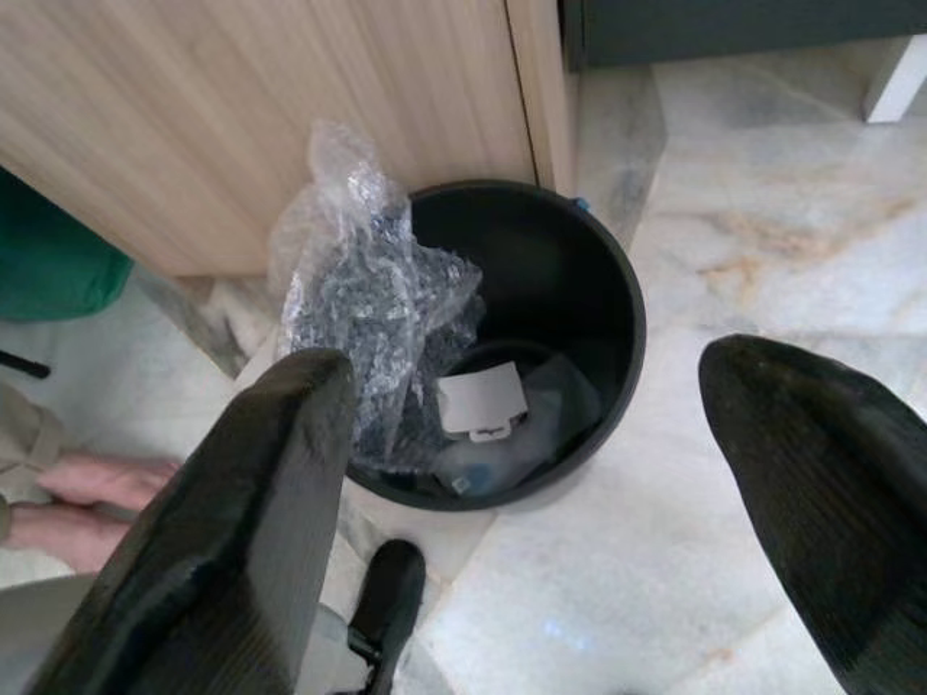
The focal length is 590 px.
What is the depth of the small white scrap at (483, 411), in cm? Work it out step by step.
Physical span ~ 7.6 cm
Edge pixels: (475, 372), (490, 440)
Span in the image = sqrt((490 - 475)**2 + (440 - 372)**2) = 70 px
Distance from the camera = focal length * physical span / span in the image = 590 * 7.6 / 70 = 64.1 cm
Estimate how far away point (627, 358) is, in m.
0.430
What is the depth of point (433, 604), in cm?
65.1
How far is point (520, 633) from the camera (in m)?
0.621
